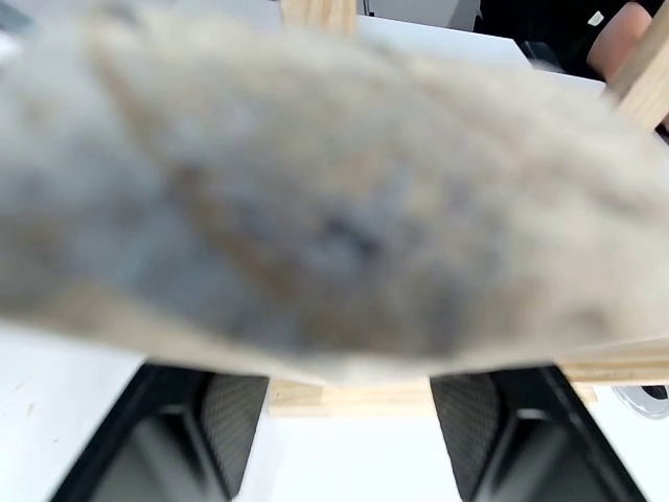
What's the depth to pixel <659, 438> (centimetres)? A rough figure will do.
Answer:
Pixel <659, 438> sits about 23 centimetres away.
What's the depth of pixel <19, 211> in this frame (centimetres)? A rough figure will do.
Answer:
8 centimetres or so.
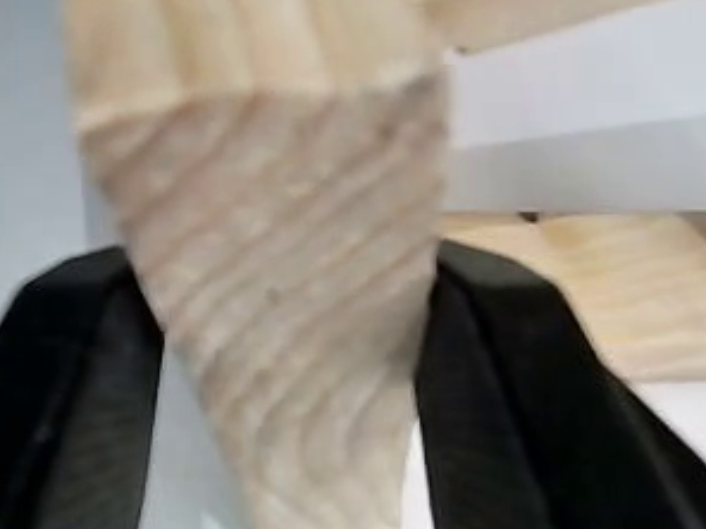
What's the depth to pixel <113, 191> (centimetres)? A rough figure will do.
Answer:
Pixel <113, 191> sits about 6 centimetres away.
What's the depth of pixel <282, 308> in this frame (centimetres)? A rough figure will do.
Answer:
8 centimetres or so.
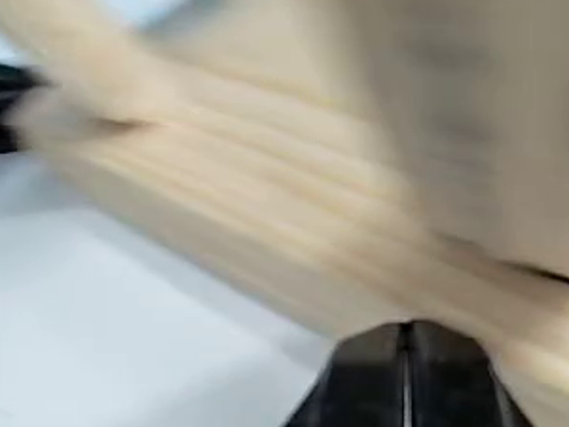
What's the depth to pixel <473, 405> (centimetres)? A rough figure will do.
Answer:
Pixel <473, 405> sits about 6 centimetres away.
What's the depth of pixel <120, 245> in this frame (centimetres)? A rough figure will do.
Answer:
20 centimetres or so.
